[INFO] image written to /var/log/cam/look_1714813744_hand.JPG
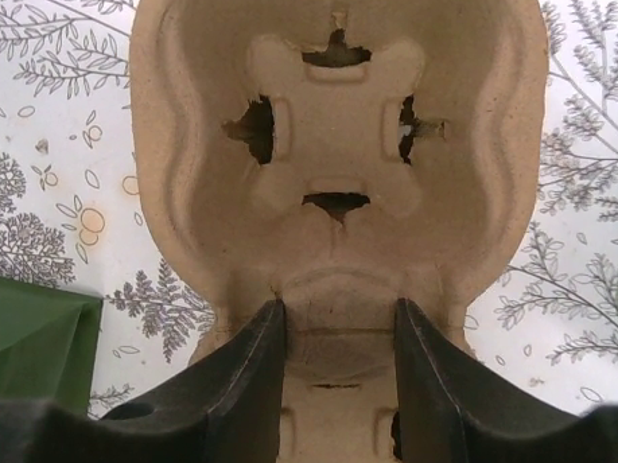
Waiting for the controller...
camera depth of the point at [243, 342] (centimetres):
10.9
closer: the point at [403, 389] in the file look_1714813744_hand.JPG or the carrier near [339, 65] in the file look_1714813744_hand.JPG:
point at [403, 389] in the file look_1714813744_hand.JPG
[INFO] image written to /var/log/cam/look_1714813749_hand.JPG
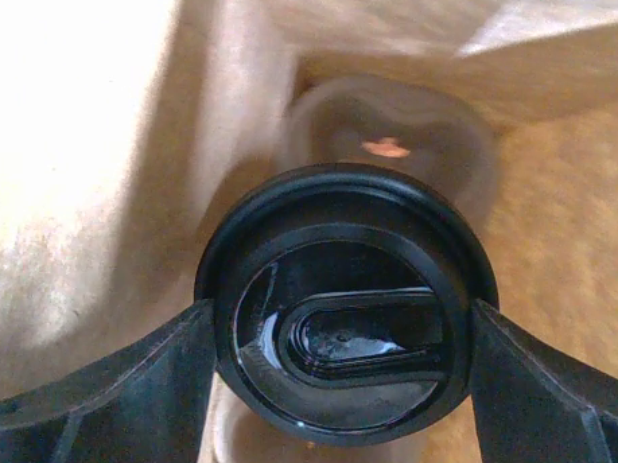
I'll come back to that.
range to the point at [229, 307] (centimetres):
13.6
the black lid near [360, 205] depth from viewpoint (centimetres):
13.2
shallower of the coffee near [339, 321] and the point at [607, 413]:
point at [607, 413]
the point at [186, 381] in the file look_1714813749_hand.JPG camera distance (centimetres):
11.4
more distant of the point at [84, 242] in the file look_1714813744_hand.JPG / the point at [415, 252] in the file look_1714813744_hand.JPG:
point at [84, 242] in the file look_1714813744_hand.JPG
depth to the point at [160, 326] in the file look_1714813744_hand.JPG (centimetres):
24.1
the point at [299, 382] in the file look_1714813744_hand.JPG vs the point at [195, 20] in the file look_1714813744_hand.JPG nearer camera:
point at [195, 20] in the file look_1714813744_hand.JPG
